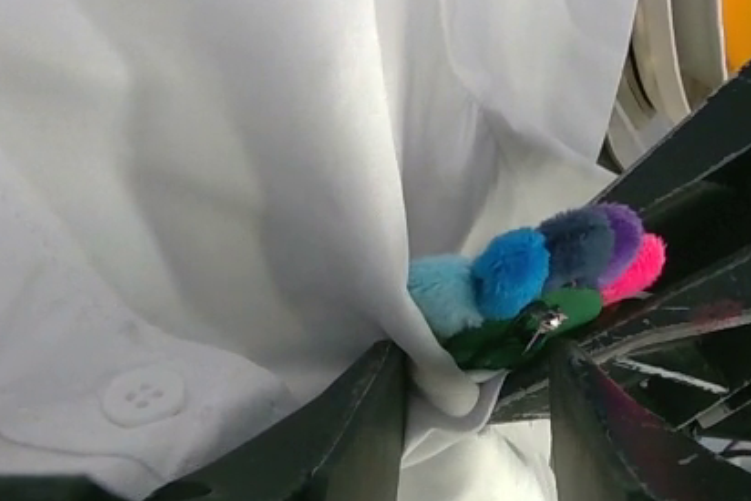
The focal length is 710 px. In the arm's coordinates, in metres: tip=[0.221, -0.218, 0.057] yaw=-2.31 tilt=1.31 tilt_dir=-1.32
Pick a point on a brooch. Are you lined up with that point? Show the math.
Brooch: at (544, 266)
Where the gripper would land if lowered vertically: (348, 351)
Offset right in the picture ~ -0.009 m, after correcting for the viewing angle (in raw pixels, the point is right of the landing spot)
Offset up in the picture ~ 0.017 m
Picture right, in the arm's axes = (cos(yaw), sin(yaw)) = (cos(-2.31), sin(-2.31)) = (-0.674, -0.739)
Picture up, in the arm's axes = (-sin(yaw), cos(yaw)) = (0.739, -0.674)
Move = offset right * picture right + offset up * picture up = -0.009 * (-0.674, -0.739) + 0.017 * (0.739, -0.674) = (0.019, -0.005) m
New position = tip + move = (0.221, -0.218) + (0.019, -0.005) = (0.240, -0.223) m
Distance to move = sqrt(0.019**2 + (-0.005)**2) = 0.01965 m
Lined up (within 0.02 m)? 0.01965 < 0.02, so yes
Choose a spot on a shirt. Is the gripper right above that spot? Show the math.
Shirt: at (152, 99)
Where the gripper would land if lowered vertically: (348, 351)
Offset right in the picture ~ -0.054 m
Offset up in the picture ~ 0.044 m
Picture right, in the arm's axes = (cos(yaw), sin(yaw)) = (cos(-2.31), sin(-2.31)) = (-0.674, -0.739)
Picture up, in the arm's axes = (-sin(yaw), cos(yaw)) = (0.739, -0.674)
Move = offset right * picture right + offset up * picture up = -0.054 * (-0.674, -0.739) + 0.044 * (0.739, -0.674) = (0.069, 0.010) m
New position = tip + move = (0.221, -0.218) + (0.069, 0.010) = (0.290, -0.208) m
Distance to move = sqrt(0.069**2 + 0.010**2) = 0.070 m
Lined up (within 0.02 m)? 0.070 >= 0.02, so no
